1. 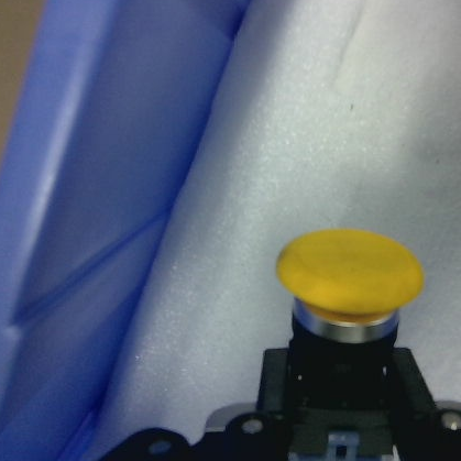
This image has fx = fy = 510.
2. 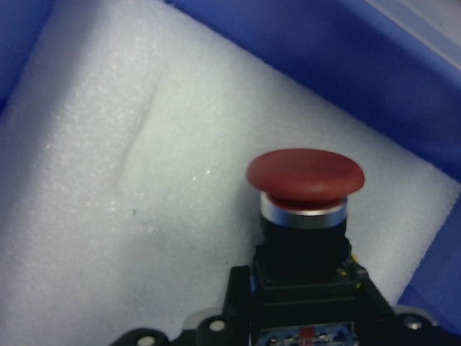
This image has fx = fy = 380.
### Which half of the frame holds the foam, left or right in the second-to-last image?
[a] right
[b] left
a

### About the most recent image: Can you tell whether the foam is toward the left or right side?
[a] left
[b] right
a

